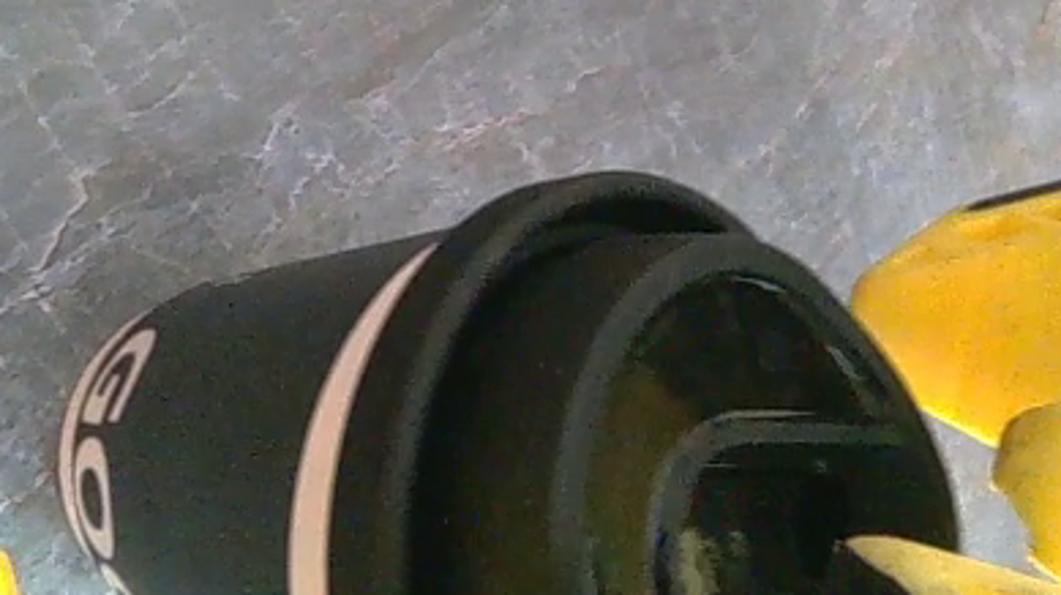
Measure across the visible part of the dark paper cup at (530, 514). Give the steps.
True span ≈ 13.8 cm
Edge pixels: (69, 514), (950, 514)
Span in pixels = 950 - 69 = 881 px
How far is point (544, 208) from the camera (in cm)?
12.5
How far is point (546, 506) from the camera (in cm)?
10.1
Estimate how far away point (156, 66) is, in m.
0.213
